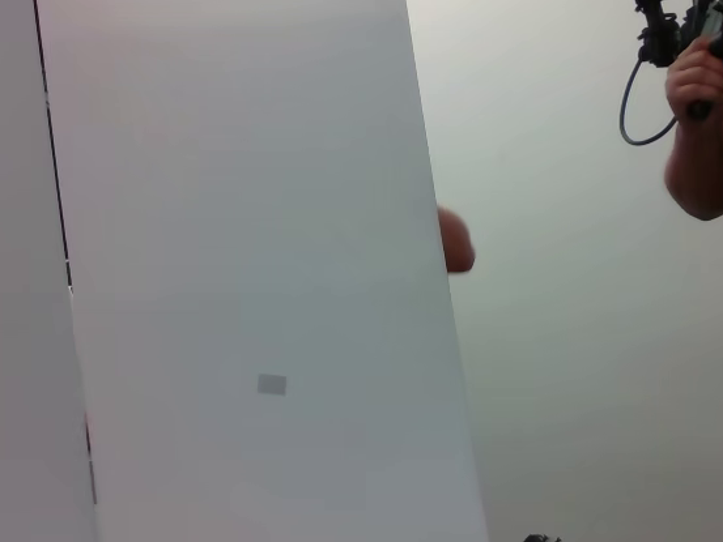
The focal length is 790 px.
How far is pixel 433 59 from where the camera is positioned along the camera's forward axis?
185.7 centimetres

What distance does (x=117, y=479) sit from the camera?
822 millimetres

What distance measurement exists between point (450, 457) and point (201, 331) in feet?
0.956

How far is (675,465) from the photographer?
1.704 meters

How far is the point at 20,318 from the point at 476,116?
1.284 m

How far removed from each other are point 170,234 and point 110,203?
71mm

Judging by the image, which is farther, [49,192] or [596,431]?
[596,431]

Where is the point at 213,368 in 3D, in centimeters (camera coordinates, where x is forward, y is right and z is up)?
(83.1, -15.4, -10.3)

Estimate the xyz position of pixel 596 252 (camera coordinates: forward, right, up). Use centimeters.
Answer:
(174.7, 51.3, 4.0)

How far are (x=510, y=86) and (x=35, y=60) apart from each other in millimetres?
1188

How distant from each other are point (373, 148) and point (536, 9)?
110.7 cm

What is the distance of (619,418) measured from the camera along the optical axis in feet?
5.675

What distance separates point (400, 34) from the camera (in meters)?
0.861

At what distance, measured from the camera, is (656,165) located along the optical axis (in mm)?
1727

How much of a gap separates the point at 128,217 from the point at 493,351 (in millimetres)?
1126

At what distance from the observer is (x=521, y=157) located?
1.793 metres

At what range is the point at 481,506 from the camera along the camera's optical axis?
828 mm

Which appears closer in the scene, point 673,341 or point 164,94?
point 164,94

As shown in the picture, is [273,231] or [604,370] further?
[604,370]

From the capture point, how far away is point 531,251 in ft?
5.843

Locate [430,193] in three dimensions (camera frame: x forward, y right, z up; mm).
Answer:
(850, 74, 83)
